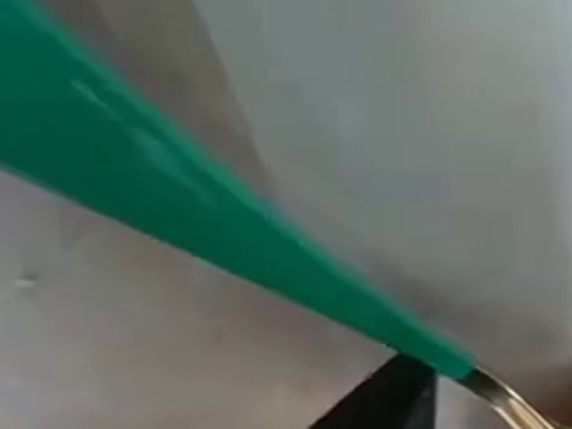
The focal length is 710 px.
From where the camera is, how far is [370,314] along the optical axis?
0.088m

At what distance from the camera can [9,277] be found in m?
0.078

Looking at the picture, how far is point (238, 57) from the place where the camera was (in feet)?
0.210

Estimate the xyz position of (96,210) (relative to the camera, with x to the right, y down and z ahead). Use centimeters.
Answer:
(-1.7, 0.0, 6.9)

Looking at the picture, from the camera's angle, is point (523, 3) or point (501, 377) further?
point (501, 377)

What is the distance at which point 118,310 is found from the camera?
0.280ft

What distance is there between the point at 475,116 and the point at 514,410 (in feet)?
0.212

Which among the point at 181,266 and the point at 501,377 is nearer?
the point at 181,266

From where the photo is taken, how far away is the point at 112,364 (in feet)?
0.305

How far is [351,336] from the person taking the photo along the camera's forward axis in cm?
9.6

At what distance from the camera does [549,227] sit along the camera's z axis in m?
0.084

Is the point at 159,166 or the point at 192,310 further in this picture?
the point at 192,310

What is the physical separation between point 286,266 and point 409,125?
0.021 m

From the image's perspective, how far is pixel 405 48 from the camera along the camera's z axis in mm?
64

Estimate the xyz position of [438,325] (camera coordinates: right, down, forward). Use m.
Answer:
(0.021, 0.015, 0.096)

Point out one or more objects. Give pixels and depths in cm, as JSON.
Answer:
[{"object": "green-handled spoon", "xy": [72, 142], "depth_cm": 6.4}]

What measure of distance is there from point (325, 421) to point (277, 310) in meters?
0.018

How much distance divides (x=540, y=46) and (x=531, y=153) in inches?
0.54
